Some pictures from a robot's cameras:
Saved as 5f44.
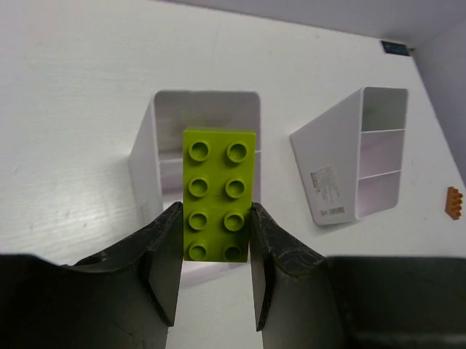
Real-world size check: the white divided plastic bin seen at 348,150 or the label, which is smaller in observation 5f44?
The label.

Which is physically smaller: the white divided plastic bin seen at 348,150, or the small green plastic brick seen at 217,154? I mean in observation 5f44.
The small green plastic brick.

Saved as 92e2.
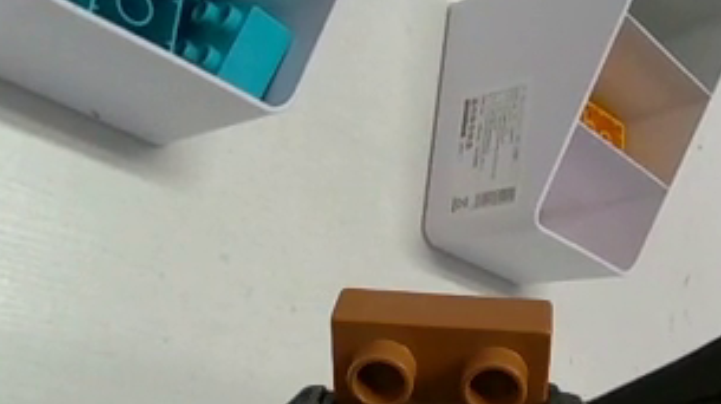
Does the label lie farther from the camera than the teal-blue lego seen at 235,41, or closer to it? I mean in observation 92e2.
Farther.

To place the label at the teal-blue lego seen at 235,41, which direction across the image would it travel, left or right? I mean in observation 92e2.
Left.

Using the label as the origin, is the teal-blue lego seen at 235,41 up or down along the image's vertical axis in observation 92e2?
Up.

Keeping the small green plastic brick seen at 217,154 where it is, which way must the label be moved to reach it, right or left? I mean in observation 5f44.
Left.

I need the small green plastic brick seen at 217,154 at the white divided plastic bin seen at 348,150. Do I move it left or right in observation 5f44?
Right.

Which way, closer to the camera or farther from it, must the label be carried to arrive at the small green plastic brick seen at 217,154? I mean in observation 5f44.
Closer.

